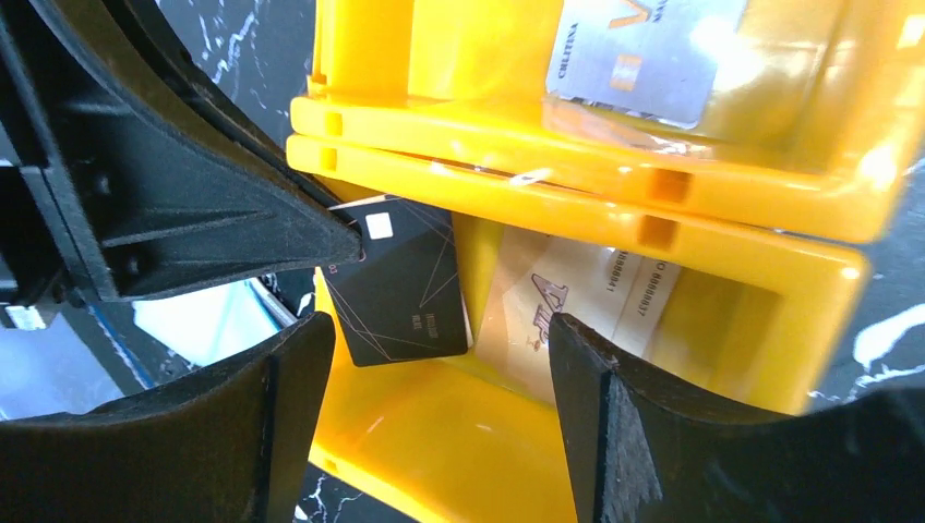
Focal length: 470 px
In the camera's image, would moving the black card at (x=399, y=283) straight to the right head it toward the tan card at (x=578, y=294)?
Yes
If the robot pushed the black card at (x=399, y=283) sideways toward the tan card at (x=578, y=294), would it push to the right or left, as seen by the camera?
Right
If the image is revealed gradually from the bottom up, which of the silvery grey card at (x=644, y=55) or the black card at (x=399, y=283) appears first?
The black card
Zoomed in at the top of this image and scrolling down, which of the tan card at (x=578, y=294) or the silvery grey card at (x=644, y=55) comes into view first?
The silvery grey card
